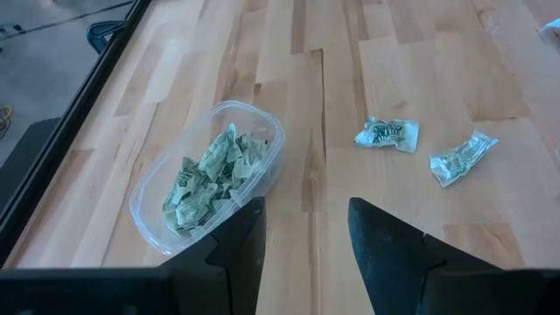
the spot at [206, 90] distance from the spot at [186, 32] (cm): 16.5
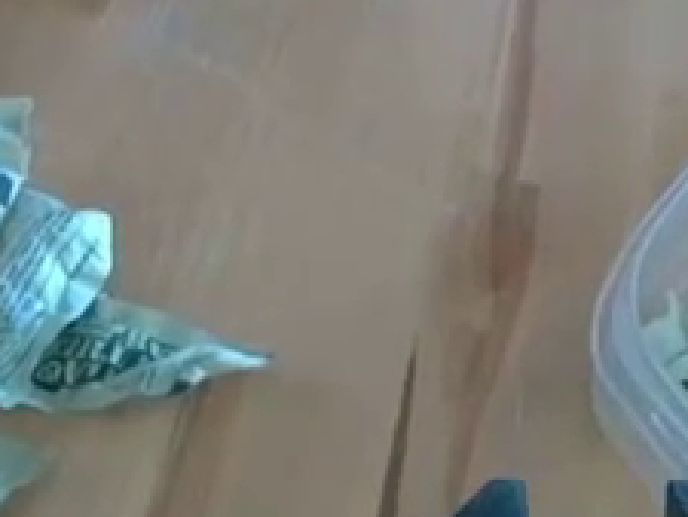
the spot at [120, 484] distance from the spot at [466, 212] (cm): 9.7
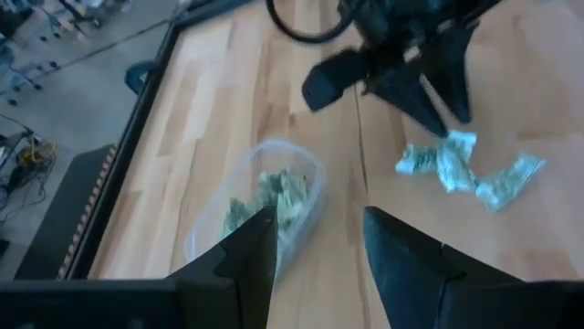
the spot at [518, 83] distance from the spot at [489, 243] (cm): 16.1
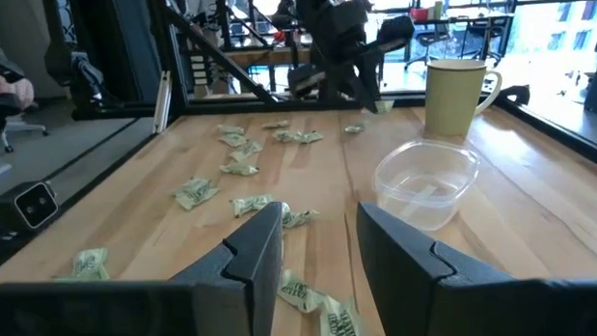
the spot at [347, 35] distance from the spot at [380, 155] (cm): 19.2
